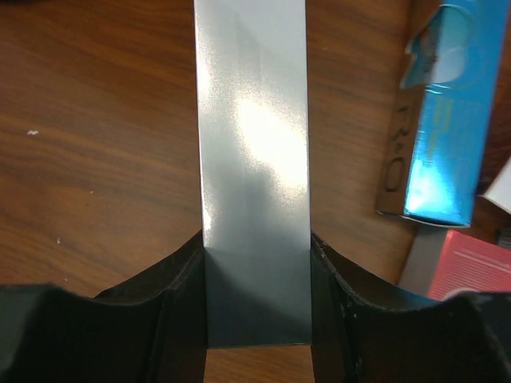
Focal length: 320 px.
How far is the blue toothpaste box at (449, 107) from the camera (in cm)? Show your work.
True size ≈ 5.9 cm
Edge pixels: (396, 98), (488, 115)
Apparent size = √((488 - 396)² + (115 - 98)²) = 94 px
Distance = focal length · true size / apparent size = 320 · 5.9 / 94 = 20.1 cm
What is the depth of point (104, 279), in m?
0.242
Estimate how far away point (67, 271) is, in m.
0.242
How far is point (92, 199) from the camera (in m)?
0.242
